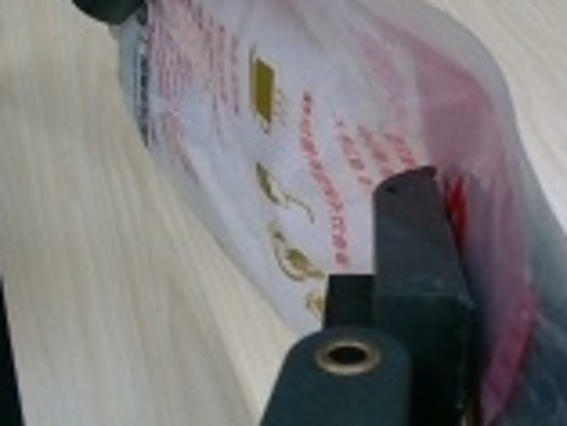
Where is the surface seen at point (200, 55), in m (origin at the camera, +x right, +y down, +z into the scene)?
(-0.019, -0.038, 0.190)

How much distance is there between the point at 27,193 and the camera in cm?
39.0

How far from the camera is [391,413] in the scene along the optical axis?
65mm

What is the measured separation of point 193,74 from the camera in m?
0.195

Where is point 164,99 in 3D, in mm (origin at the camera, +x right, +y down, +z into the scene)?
(-31, -31, 215)

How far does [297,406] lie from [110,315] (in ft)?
0.924

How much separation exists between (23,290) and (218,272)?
85mm

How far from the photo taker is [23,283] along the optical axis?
1.169ft

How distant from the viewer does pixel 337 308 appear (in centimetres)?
9.0

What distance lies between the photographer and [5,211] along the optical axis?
38.6cm

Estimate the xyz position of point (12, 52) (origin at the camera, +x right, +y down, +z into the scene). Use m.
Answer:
(-0.151, -0.091, 0.461)

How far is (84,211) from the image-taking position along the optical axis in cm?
37.8

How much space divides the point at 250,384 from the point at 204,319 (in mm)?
37

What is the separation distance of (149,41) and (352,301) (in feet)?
0.466

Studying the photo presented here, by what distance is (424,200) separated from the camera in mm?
103

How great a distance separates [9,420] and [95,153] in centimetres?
14.0

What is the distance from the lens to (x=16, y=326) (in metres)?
0.342
